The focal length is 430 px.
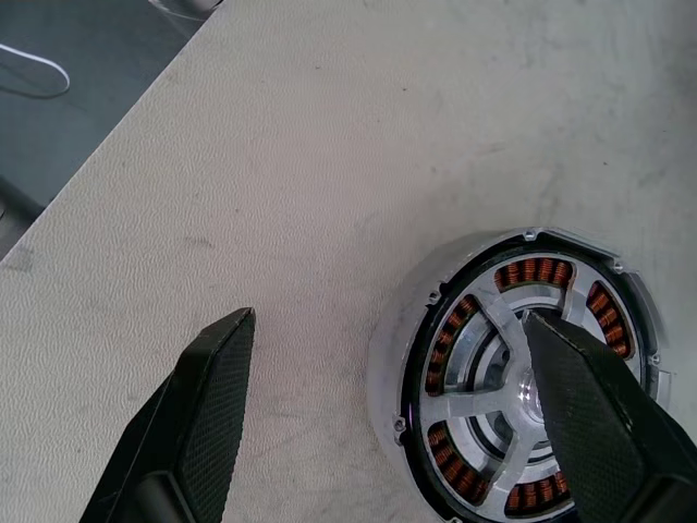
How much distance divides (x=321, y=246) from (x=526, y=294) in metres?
0.058

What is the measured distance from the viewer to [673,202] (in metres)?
0.174

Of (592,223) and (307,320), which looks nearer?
(307,320)

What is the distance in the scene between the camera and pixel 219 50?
0.411ft

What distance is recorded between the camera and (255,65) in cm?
12.8

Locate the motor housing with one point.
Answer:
(524, 376)

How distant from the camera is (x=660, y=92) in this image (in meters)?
0.174

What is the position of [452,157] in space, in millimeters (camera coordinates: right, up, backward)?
(38, 36, -146)

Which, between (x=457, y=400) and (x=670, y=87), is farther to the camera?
(x=670, y=87)

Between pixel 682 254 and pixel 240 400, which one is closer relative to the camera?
pixel 240 400

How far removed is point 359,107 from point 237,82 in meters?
0.038

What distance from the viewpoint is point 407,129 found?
14.2cm

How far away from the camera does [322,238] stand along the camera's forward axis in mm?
129

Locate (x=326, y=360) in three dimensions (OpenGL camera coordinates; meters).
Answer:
(-0.004, -0.028, -0.125)

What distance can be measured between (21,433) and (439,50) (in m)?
0.167

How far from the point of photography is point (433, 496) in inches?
4.33

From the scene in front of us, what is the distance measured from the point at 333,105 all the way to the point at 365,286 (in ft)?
0.188

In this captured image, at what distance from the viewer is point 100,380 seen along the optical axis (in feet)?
0.357
